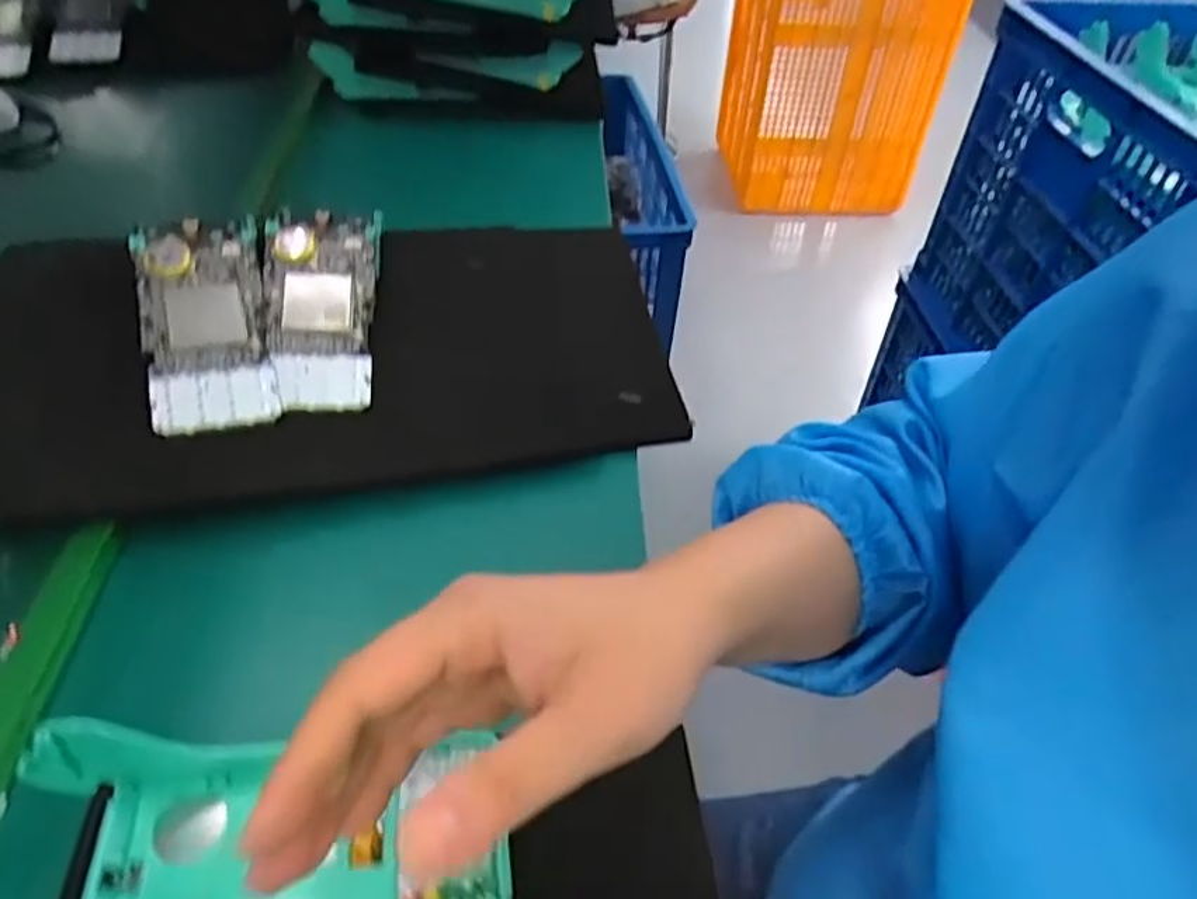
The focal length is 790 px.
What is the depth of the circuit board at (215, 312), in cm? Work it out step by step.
Endpoints: (188, 218), (218, 430)
True size: about 12.6 cm
Size in pixels = sqrt((218 - 188)^2 + (430 - 218)^2) = 214 px
Distance = focal length * true size / size in pixels = 790 * 12.6 / 214 = 46.5 cm
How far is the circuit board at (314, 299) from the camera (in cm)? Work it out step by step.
Endpoints: (323, 209), (318, 411)
True size: about 12.6 cm
Size in pixels = sqrt((323 - 318)^2 + (411 - 209)^2) = 202 px
Distance = focal length * true size / size in pixels = 790 * 12.6 / 202 = 49.3 cm
